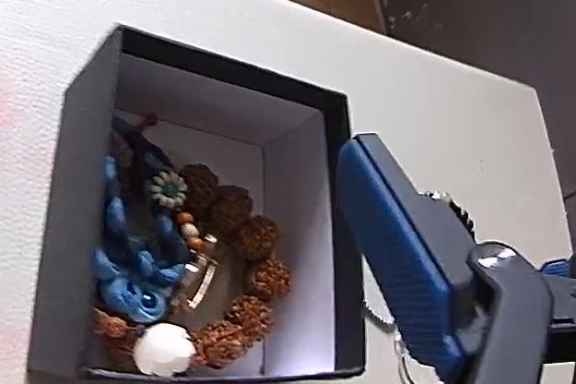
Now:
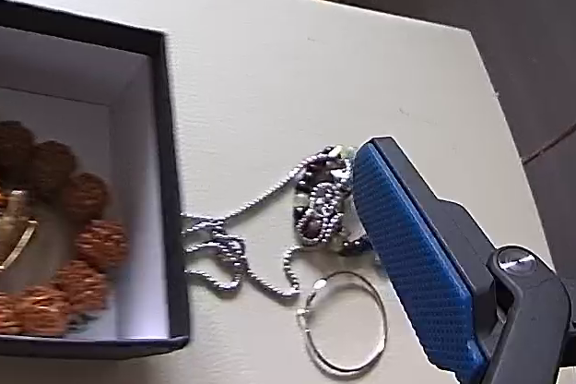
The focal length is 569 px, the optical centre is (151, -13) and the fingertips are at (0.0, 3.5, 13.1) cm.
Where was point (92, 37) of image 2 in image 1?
[277, 91]
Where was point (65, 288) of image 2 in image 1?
[242, 323]
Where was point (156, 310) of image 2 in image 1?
[322, 344]
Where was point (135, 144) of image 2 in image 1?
[301, 190]
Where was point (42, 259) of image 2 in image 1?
[216, 295]
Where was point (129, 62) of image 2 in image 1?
[302, 114]
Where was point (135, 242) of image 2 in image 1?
[297, 280]
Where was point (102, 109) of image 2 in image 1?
[256, 149]
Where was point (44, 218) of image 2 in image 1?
[223, 258]
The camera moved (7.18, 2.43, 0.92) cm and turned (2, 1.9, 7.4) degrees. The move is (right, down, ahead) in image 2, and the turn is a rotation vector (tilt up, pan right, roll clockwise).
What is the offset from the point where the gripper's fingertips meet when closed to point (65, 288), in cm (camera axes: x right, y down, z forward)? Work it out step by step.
Match in image 1: (242, 323)
Lens distortion: too large to triangulate
Depth: about 16.9 cm
Right of the camera: about -2.8 cm
Down from the camera: about 10.0 cm
From the fingertips = (right, down, depth) - fingertips = (-2.8, 10.0, 16.9) - (0.0, 3.5, 13.1) = (-2.8, 6.5, 3.8) cm
Between the fingers? no
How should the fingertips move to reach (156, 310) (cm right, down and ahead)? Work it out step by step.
Match in image 1: (322, 344)
Lens distortion: too large to triangulate
Depth: about 16.0 cm
Right of the camera: about 0.2 cm
Down from the camera: about 10.3 cm
From the fingertips = (right, down, depth) - fingertips = (0.2, 10.3, 16.0) - (0.0, 3.5, 13.1) = (0.2, 6.8, 2.9) cm
Between the fingers? no
